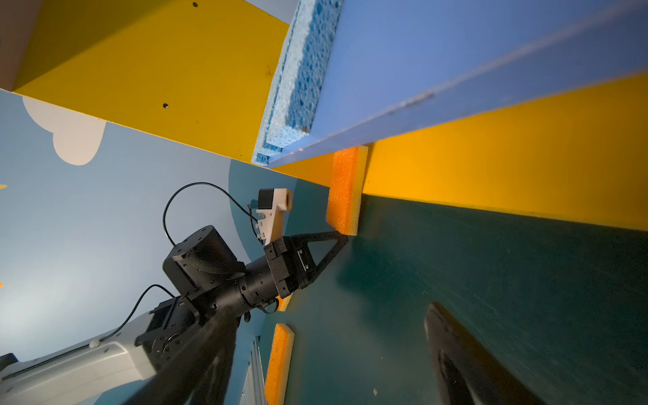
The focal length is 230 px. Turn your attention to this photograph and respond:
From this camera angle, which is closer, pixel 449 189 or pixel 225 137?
pixel 449 189

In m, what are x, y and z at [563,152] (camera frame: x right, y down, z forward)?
(0.136, -0.018, 0.130)

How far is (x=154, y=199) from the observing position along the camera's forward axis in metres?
0.624

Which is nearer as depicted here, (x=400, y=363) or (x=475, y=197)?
(x=475, y=197)

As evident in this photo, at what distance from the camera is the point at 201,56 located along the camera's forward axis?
29.1 centimetres

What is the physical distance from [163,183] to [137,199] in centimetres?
7.4

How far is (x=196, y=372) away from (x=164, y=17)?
14.00 inches

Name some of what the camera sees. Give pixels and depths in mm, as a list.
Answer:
- orange sponge (345,191): 316 mm

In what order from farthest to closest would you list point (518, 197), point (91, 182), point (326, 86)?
1. point (91, 182)
2. point (518, 197)
3. point (326, 86)

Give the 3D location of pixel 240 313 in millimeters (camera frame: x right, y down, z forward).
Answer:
(-113, 157, 301)

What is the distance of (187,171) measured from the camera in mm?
649

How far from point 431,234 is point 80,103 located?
1.278ft

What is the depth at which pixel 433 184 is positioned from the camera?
0.687 feet

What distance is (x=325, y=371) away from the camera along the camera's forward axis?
30.9 cm

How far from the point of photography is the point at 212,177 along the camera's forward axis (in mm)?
671

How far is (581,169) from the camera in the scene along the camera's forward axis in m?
0.122

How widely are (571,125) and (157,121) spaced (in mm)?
376

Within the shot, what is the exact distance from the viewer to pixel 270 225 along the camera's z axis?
0.322 meters
